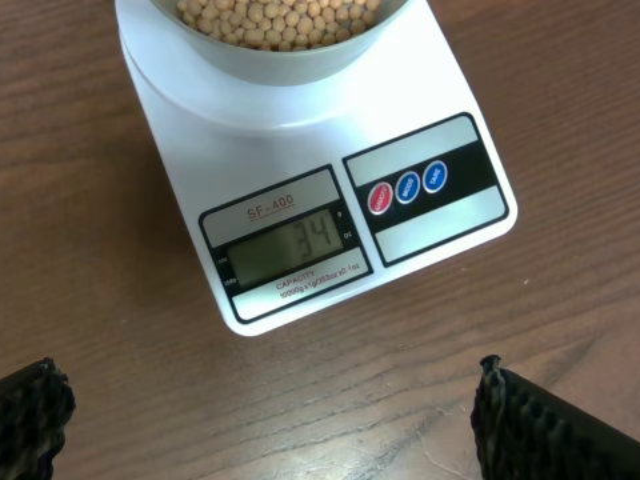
the bowl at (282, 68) lateral displacement relative to the gripper ... 0.3 cm to the right
the display side-to-side offset relative to the gripper ... 1.3 cm to the right
gripper approach offset of the bowl ... 10.2 cm
the scale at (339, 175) lateral offset relative to the gripper ... 3.1 cm to the right
wrist frame vert delta from the gripper's centerline to the bowl ... 5.9 cm up
forward gap from fingertips along the tool axis to the display ... 11.1 cm
the scale vertical offset from gripper line, gripper frame ... 1.0 cm up
